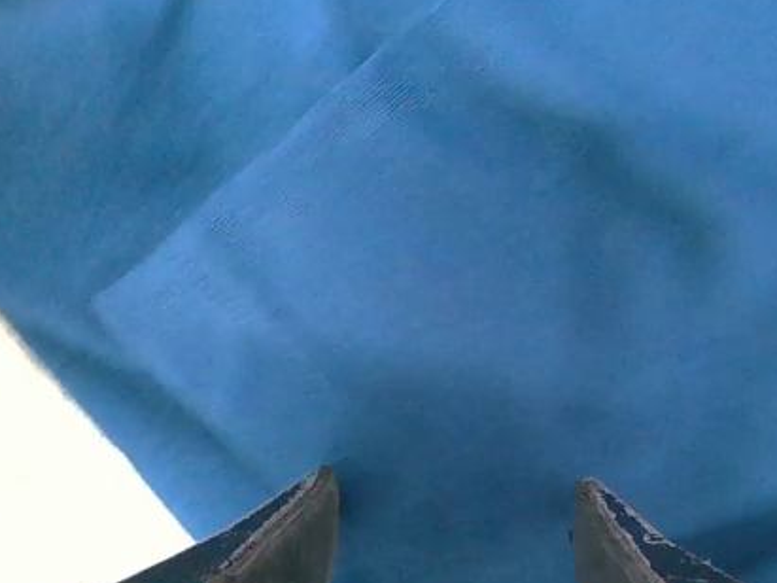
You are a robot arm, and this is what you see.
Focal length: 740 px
| the blue cloth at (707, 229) fingertip range (centimetres) | 7.6 |
